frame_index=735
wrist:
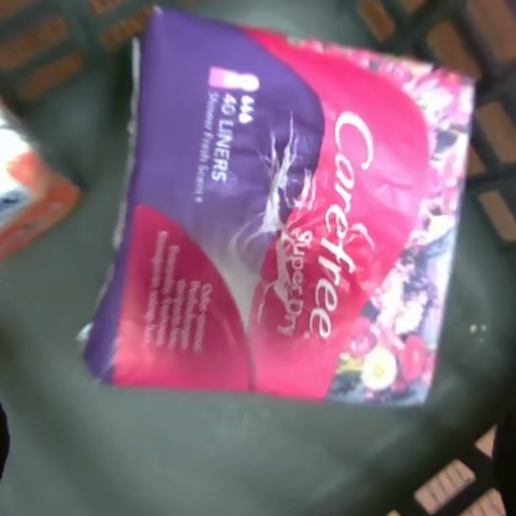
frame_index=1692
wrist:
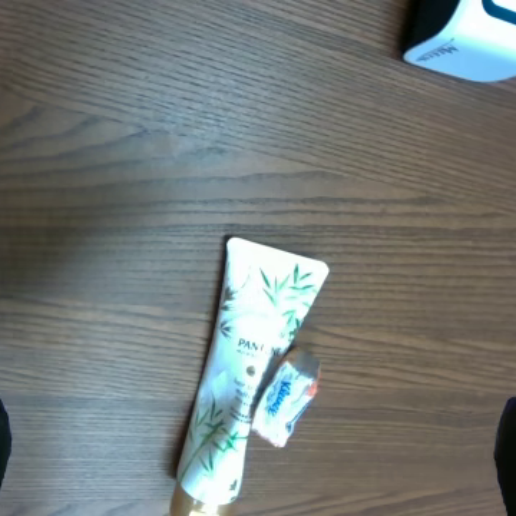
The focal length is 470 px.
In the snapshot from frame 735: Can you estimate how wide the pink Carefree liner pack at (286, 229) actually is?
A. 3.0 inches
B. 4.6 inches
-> B
